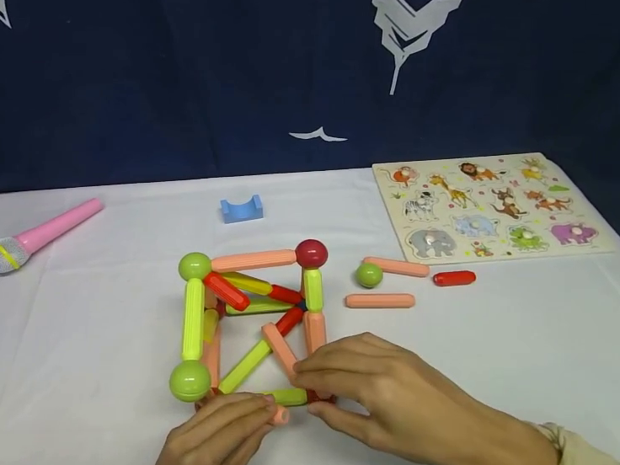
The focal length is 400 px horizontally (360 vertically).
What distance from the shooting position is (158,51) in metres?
0.448

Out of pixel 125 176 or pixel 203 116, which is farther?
pixel 125 176

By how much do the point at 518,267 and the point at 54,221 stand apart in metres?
0.664

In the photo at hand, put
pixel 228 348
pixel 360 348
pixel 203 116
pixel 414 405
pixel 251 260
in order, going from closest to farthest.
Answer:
1. pixel 414 405
2. pixel 360 348
3. pixel 251 260
4. pixel 228 348
5. pixel 203 116

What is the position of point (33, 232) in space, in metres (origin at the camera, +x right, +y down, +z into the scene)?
(-0.396, 0.001, 0.536)

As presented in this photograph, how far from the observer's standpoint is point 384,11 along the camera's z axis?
18.09 inches

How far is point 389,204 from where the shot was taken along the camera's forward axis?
64.7 cm

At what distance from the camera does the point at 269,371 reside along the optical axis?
480mm

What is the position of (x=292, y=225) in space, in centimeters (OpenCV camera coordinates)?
(-2.8, -1.2, 61.2)

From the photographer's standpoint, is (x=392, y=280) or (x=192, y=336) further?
(x=392, y=280)

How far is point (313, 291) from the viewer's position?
425 millimetres

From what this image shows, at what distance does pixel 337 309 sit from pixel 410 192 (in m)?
0.258

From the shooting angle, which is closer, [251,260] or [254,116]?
[251,260]

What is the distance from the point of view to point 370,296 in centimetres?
52.9

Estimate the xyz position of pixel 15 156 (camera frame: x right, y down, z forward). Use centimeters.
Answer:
(-44.8, -12.7, 55.7)

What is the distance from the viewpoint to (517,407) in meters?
0.478

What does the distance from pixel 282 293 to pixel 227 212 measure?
191mm

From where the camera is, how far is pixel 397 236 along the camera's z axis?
606 millimetres

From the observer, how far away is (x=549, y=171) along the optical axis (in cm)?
70.6

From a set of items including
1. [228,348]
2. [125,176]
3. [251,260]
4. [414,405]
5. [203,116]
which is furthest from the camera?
[125,176]

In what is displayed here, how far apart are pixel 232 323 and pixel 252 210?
192 millimetres

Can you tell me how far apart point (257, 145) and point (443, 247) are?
0.321 metres

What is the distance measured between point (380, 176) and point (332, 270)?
0.712 ft
